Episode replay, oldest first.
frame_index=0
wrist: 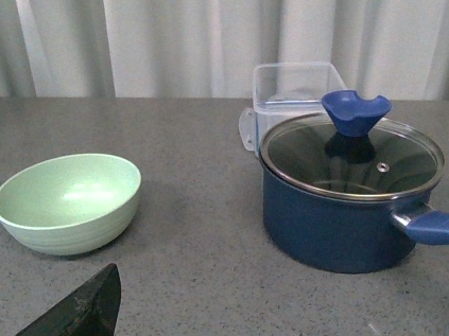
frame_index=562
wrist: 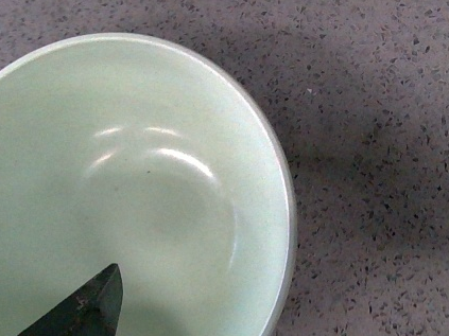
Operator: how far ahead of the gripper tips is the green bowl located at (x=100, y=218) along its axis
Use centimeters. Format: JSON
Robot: {"answer_cm": 8.0}
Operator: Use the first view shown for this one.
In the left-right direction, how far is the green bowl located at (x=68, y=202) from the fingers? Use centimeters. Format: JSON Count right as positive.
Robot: {"right_cm": -20.8}
